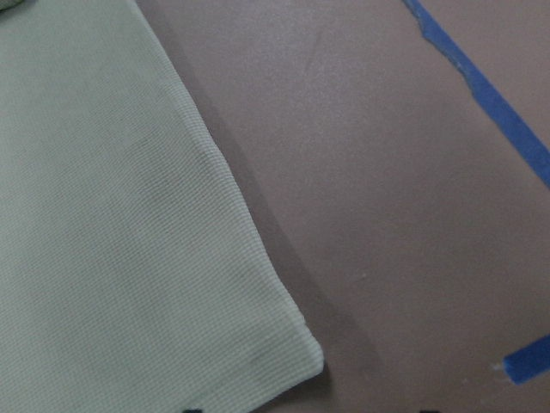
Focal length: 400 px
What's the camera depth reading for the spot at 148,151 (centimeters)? 21.3
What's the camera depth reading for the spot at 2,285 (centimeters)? 21.4
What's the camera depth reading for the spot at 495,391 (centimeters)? 14.6
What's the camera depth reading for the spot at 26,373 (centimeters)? 19.5
